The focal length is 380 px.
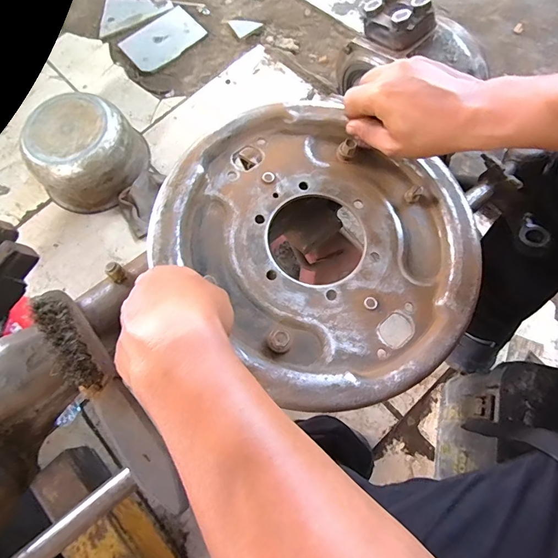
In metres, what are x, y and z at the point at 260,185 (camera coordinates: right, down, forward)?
(-0.019, -0.092, 0.378)

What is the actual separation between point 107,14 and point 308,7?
0.490 m

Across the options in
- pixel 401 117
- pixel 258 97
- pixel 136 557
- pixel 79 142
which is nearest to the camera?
pixel 401 117

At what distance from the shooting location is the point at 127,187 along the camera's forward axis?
2.558 feet

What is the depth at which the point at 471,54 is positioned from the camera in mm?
412

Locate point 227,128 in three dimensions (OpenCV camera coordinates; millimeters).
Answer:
(-51, -149, 379)

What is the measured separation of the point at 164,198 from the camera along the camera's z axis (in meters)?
0.352

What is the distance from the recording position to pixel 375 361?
0.332 meters

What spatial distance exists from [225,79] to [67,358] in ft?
2.516

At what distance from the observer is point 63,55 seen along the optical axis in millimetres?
895

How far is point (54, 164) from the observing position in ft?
2.253

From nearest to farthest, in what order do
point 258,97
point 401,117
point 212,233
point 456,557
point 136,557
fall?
1. point 456,557
2. point 401,117
3. point 212,233
4. point 136,557
5. point 258,97

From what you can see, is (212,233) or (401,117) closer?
(401,117)

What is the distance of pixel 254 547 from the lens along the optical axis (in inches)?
6.16

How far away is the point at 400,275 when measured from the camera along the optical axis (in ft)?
1.175

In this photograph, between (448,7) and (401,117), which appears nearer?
(401,117)

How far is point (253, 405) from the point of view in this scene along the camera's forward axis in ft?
0.608

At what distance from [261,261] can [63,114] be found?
604mm

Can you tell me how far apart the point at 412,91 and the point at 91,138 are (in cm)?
60.9

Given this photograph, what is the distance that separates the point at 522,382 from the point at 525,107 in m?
0.318

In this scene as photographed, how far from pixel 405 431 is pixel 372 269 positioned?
1.331 feet

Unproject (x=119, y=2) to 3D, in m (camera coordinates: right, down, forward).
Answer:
(-0.392, -0.681, 0.945)

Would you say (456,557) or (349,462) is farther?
(349,462)
